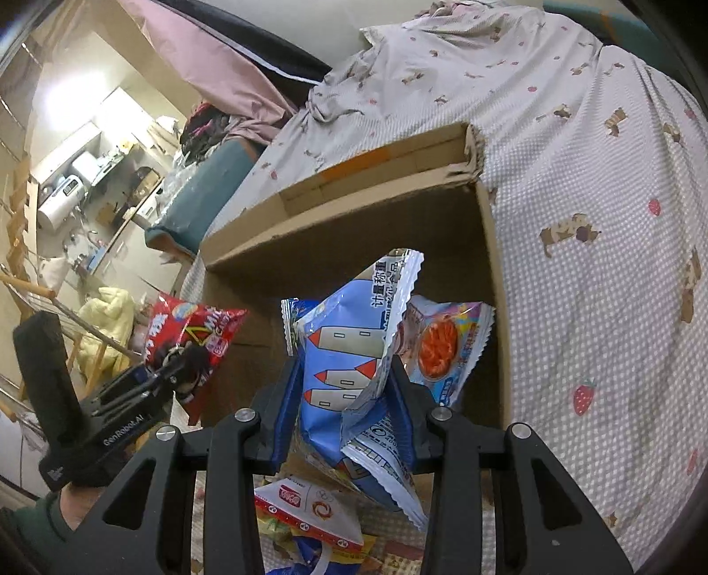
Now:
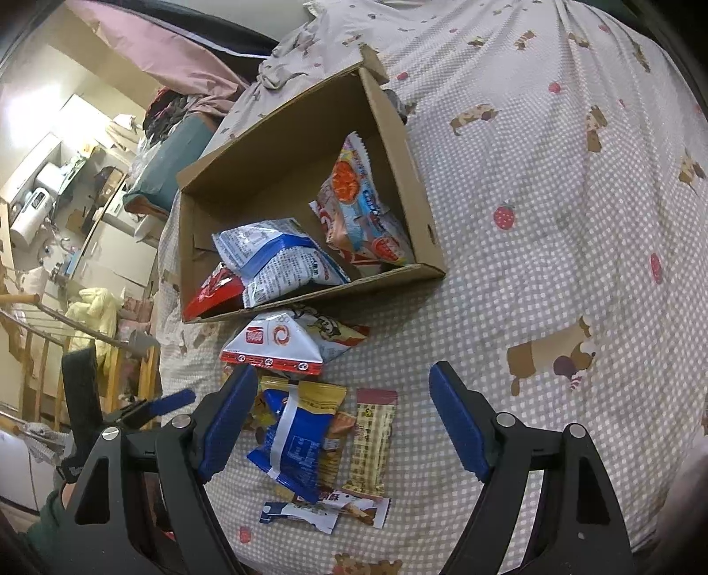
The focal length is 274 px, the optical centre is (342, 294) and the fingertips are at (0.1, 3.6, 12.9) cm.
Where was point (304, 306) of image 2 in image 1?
[353, 487]
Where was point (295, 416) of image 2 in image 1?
[327, 570]
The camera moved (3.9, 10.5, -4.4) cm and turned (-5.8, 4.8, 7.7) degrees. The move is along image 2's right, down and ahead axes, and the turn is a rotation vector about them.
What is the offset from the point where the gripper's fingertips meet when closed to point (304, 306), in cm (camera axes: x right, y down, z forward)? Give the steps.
Same point in image 1: (353, 487)
Lens distortion: too large to triangulate
Depth by eye ≈ 22.7 cm
Right of the camera = (x − centre x) × depth ÷ focal length = (304 − 342) × 22.7 ÷ 274 = -3.1 cm
Down from the camera = (y − centre y) × depth ÷ focal length = (306 − 294) × 22.7 ÷ 274 = 1.0 cm
From the fingertips = (right, down, depth) − fingertips = (-3.1, 1.0, 22.7) − (0.1, 3.6, 12.9) = (-3.2, -2.6, 9.8) cm
Between the fingers? no
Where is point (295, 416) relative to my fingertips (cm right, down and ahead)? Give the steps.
Same point in image 1: (327, 570)
Lens distortion: too large to triangulate
Depth by eye ≈ 19.2 cm
Right of the camera ≈ -3.6 cm
Down from the camera ≈ 9.4 cm
From the fingertips = (right, down, depth) − fingertips = (-3.6, 9.4, 19.2) − (0.1, 3.6, 12.9) = (-3.7, 5.8, 6.3) cm
Between the fingers? no
